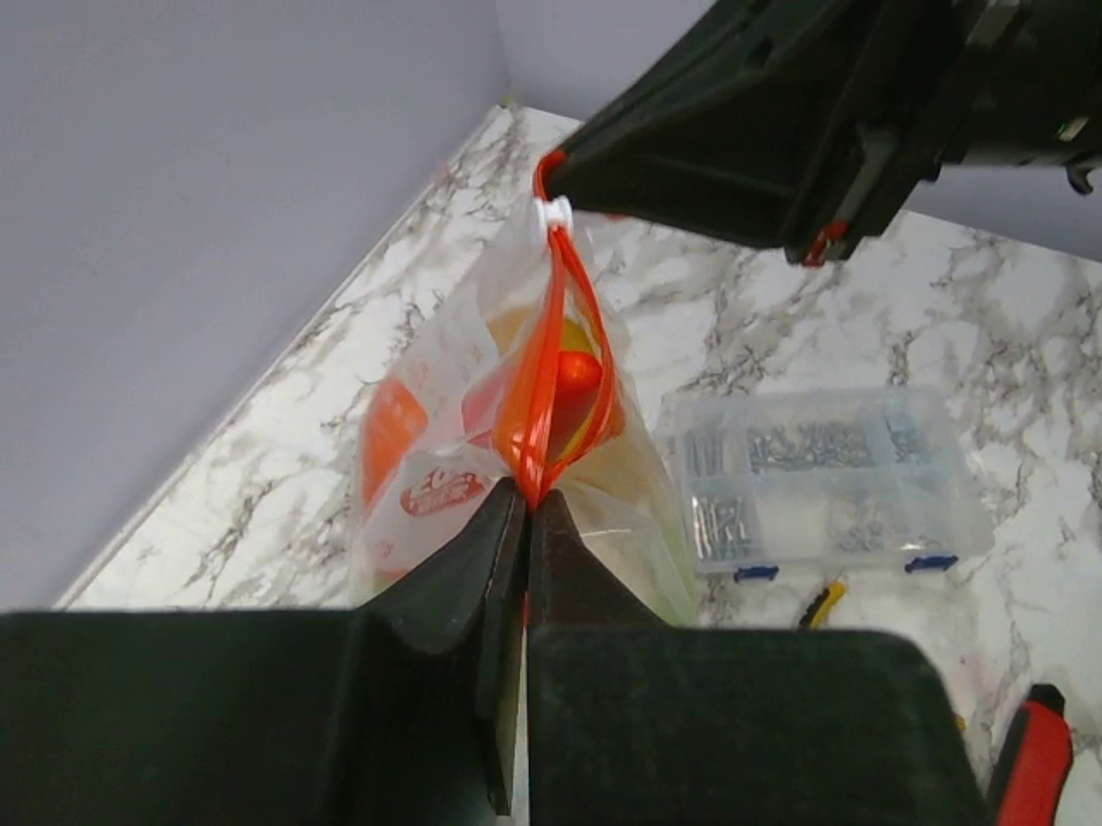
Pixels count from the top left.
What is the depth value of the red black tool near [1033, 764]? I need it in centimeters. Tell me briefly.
Roughly 40.0 cm from the viewpoint.

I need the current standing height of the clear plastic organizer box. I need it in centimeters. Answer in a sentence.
It's 4.4 cm tall.

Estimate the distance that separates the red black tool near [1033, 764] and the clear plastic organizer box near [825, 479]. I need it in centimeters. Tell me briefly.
approx 20.8 cm

